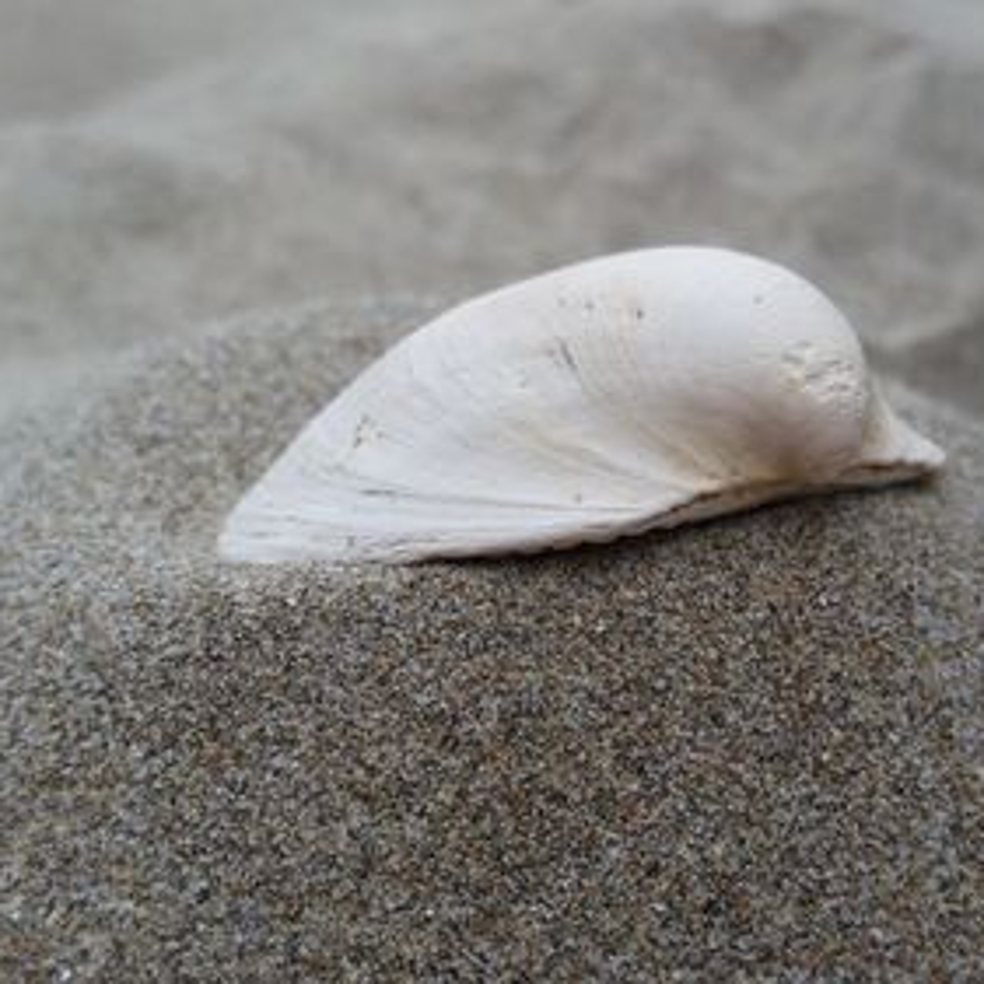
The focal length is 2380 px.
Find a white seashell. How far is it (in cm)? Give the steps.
Location: (586, 418)
Edges: (236, 509), (859, 362)
Size in pixels = sqrt((859 - 236)**2 + (509 - 362)**2) = 640 px
True size ~ 4.5 cm
Distance from the camera = focal length * true size / size in pixels = 2380 * 4.5 / 640 = 16.7 cm
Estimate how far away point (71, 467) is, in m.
0.189
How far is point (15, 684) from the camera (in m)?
0.165
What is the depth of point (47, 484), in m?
0.187
